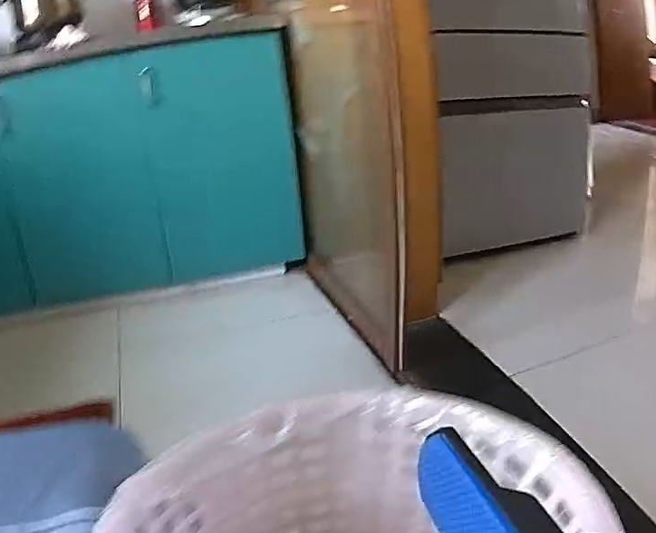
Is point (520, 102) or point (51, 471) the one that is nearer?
point (51, 471)

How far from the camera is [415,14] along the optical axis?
3.731ft

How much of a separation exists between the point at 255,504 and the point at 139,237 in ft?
4.301

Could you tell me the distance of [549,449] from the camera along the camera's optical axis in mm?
305

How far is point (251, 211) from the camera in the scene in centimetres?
163.3

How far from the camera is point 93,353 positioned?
1.341 meters

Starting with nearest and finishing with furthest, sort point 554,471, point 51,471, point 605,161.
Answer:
point 554,471 → point 51,471 → point 605,161

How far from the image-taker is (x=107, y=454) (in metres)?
0.375

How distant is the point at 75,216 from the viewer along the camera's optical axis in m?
1.446

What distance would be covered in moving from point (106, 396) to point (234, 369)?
0.306 metres

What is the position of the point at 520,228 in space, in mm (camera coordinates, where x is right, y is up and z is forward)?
(653, 124, 1796)

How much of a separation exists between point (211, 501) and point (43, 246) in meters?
1.360

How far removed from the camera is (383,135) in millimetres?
1079

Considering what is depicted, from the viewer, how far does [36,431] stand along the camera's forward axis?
39.1 cm

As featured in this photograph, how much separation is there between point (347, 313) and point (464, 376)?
39.5cm

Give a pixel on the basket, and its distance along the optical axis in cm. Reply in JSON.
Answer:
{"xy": [162, 506], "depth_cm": 28.2}

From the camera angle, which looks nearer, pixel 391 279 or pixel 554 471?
pixel 554 471

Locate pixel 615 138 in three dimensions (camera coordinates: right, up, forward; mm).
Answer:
(2099, 885, 3532)
